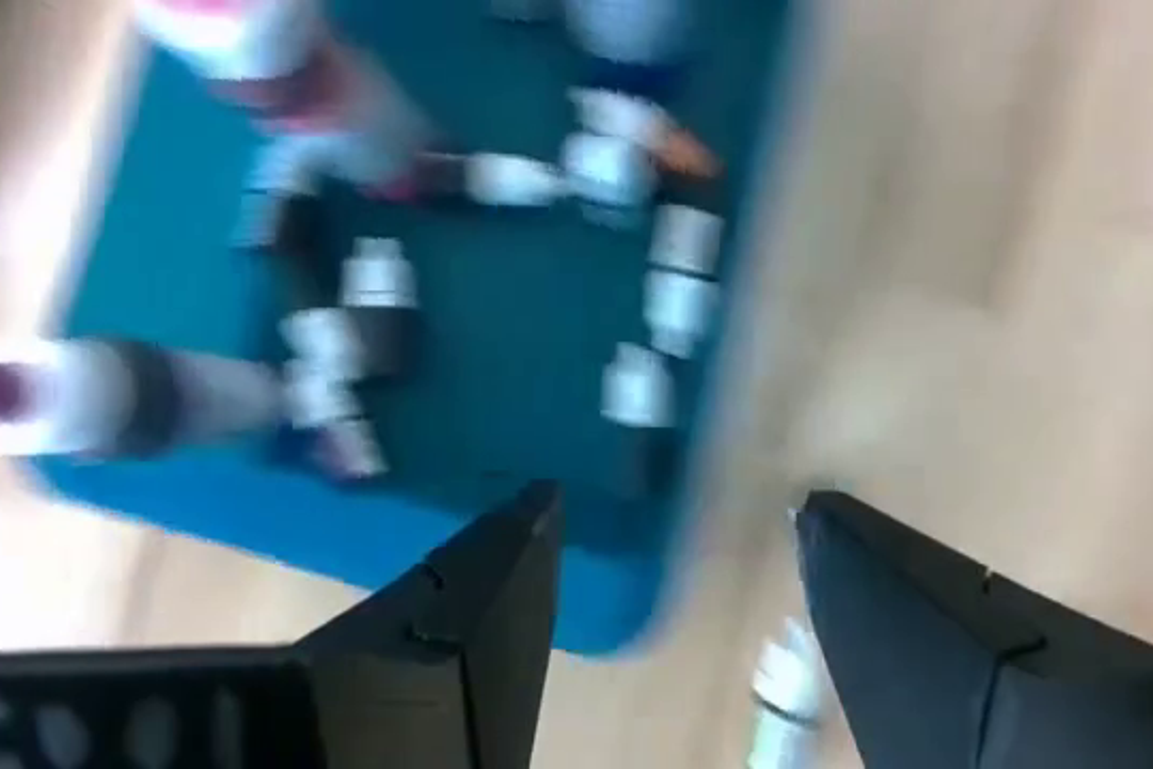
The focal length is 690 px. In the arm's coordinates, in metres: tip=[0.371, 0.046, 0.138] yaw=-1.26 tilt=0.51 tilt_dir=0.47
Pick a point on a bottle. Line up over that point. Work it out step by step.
Bottle: at (101, 398)
Going straight down, the gripper lands at: (688, 506)
Gap right in the image ~ -0.148 m
Gap up in the image ~ 0.027 m
Image right, in the arm's axes = (cos(yaw), sin(yaw)) = (cos(-1.26), sin(-1.26)) = (0.306, -0.952)
Image up, in the arm's axes = (-sin(yaw), cos(yaw)) = (0.952, 0.306)
Move = gap right * image right + gap up * image up = -0.148 * (0.306, -0.952) + 0.027 * (0.952, 0.306) = (-0.020, 0.149) m
New position = tip + move = (0.371, 0.046) + (-0.020, 0.149) = (0.351, 0.195) m
Distance to move = sqrt((-0.020)**2 + 0.149**2) = 0.150 m
Lined up before moving (within 0.02 m)? 0.150 >= 0.02, so no
